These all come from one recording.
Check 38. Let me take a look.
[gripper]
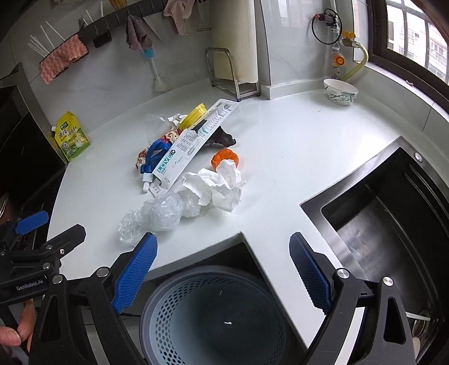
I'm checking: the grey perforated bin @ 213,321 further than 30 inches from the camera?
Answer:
No.
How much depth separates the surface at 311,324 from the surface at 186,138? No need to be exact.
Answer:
Roughly 7 inches.
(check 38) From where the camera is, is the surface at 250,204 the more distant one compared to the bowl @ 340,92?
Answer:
No.
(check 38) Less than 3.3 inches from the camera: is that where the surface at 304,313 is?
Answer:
No.
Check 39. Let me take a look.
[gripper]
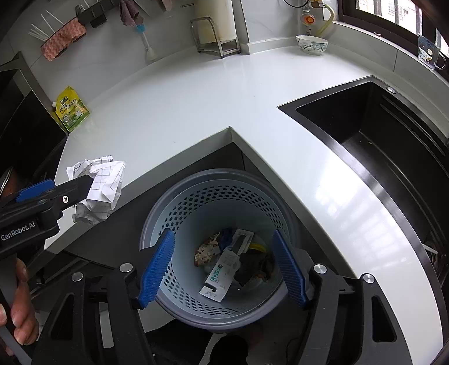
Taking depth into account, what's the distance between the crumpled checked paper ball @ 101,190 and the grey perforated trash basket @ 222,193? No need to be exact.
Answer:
Roughly 10 inches.
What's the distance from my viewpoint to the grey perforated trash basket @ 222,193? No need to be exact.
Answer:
Roughly 14 inches.
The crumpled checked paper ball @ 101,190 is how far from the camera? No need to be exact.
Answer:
Roughly 4 inches.
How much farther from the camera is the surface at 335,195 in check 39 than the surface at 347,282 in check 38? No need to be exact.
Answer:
5 inches.
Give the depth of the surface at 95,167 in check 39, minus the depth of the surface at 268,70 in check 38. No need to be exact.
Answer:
-12 inches.
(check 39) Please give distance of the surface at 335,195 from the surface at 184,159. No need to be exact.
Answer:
Roughly 9 inches.
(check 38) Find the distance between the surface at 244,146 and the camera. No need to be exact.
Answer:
Roughly 14 inches.
